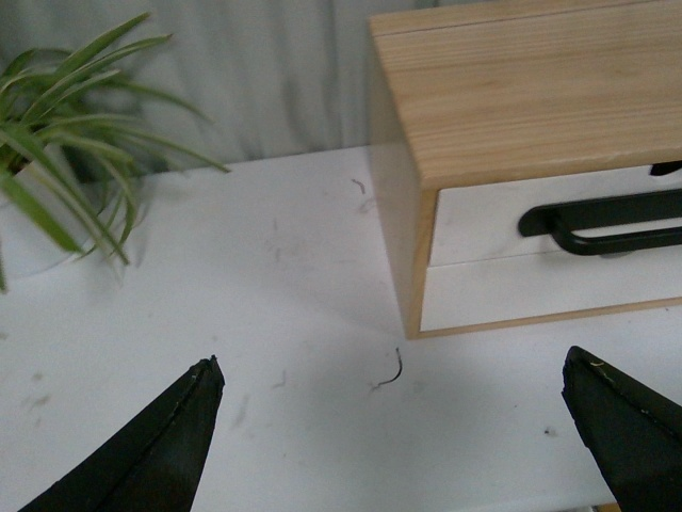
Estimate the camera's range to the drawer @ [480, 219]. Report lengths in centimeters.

27.3cm

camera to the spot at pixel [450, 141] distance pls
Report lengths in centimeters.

27.9cm

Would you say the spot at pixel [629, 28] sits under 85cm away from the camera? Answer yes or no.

Yes

